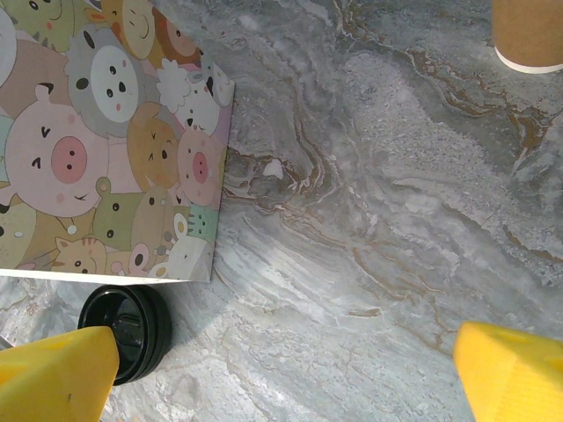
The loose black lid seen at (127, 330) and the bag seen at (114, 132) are 197 millimeters apart.
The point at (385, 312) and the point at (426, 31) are 231 millimeters apart.
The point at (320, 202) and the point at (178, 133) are 131 millimeters apart.
